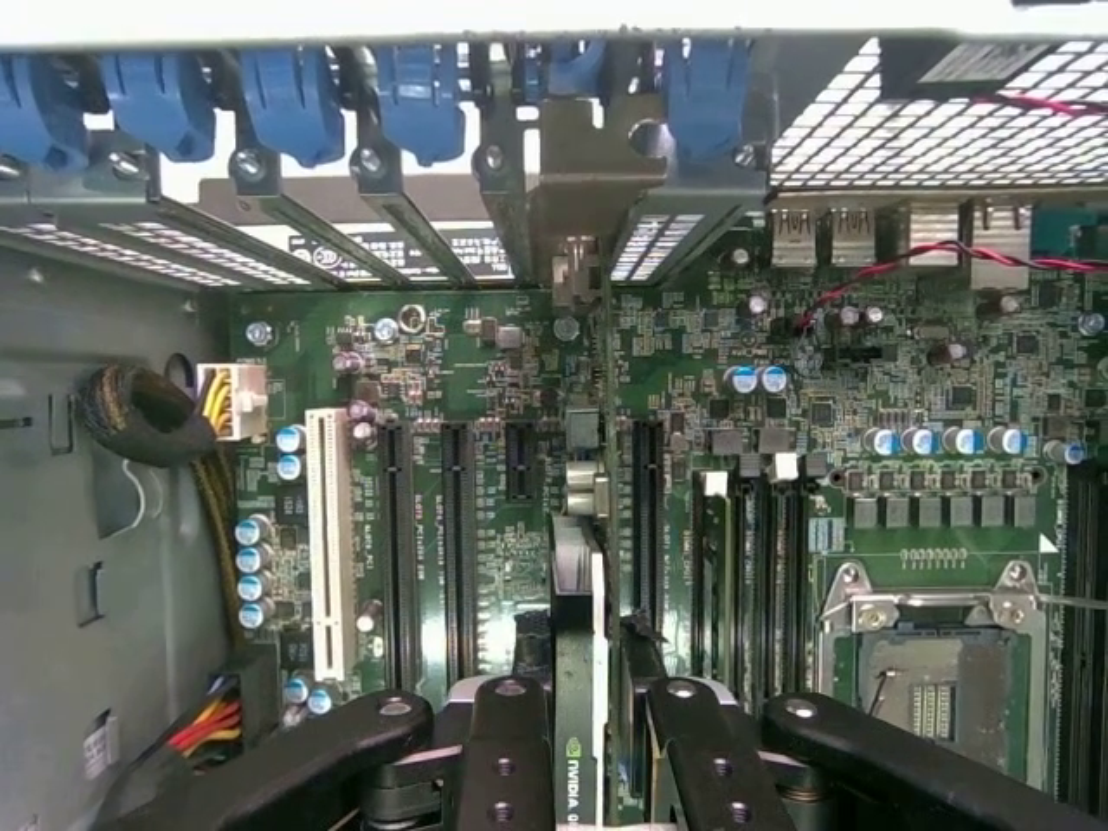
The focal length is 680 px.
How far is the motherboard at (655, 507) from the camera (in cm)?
22.5
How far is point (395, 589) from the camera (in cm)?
22.5
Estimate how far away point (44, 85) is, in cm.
10.0
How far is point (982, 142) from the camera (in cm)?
14.7
